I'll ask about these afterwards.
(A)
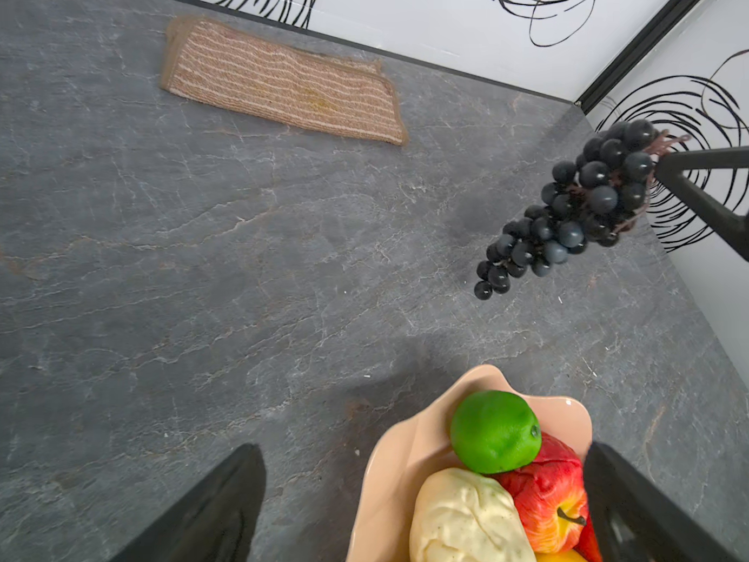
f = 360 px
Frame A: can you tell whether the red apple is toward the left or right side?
right

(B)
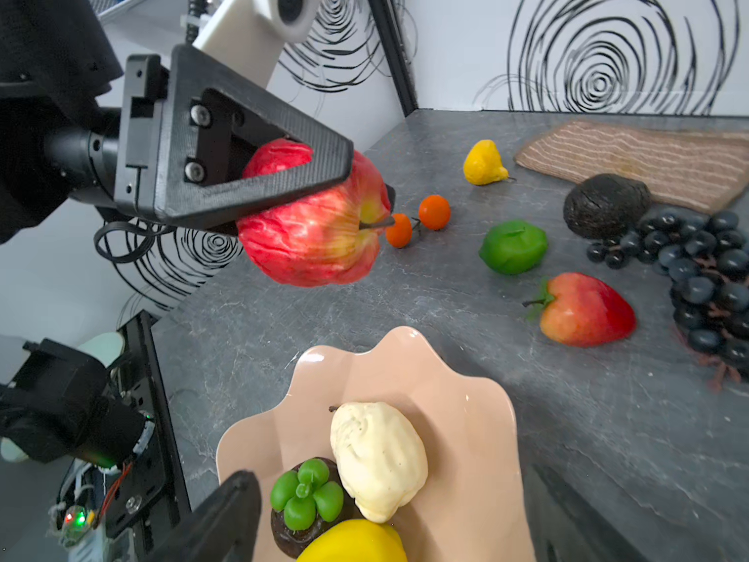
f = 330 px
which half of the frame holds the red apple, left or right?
right

